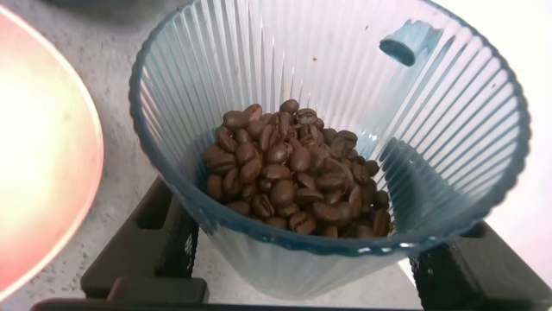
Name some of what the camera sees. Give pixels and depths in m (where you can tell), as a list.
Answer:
- cup (258, 70)
- pink bowl (43, 155): 0.159 m
- beans (293, 176)

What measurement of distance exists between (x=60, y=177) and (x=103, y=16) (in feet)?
0.535

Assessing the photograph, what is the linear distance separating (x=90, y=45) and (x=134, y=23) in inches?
2.10

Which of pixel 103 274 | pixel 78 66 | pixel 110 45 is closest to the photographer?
pixel 103 274

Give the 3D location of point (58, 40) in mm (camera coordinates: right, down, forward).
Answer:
(-163, -89, 209)

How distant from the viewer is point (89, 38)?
0.227m

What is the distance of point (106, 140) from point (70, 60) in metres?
0.066

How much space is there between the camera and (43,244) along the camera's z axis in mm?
125

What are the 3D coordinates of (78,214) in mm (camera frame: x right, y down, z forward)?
(-91, 26, 129)

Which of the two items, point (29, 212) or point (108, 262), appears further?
point (29, 212)

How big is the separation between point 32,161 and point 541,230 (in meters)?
0.569

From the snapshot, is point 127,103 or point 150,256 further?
point 127,103

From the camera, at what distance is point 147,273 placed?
0.067 meters

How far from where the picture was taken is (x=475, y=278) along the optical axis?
0.229 ft

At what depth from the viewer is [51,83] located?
147mm

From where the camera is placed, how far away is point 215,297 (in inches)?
9.63

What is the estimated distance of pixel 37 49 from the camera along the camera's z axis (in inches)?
5.45

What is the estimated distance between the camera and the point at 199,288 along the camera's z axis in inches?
2.50
